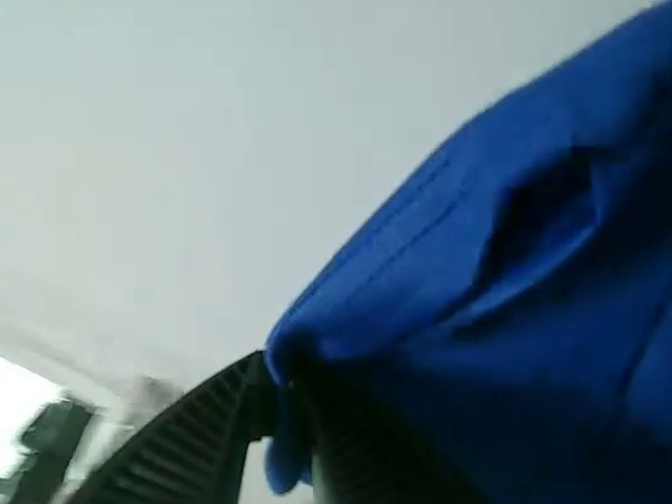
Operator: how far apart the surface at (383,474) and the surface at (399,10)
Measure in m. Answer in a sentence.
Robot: The surface at (383,474) and the surface at (399,10) are 0.355 m apart.
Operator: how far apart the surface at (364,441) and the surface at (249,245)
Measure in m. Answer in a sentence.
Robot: The surface at (364,441) and the surface at (249,245) are 0.436 m apart.
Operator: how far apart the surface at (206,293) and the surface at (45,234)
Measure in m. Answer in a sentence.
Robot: The surface at (206,293) and the surface at (45,234) are 0.169 m apart.
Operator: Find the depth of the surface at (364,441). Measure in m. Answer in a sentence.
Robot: The depth of the surface at (364,441) is 0.098 m.
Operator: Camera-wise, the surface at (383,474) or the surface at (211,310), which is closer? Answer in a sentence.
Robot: Of the surface at (383,474) and the surface at (211,310), the lower depth value goes to the surface at (383,474).
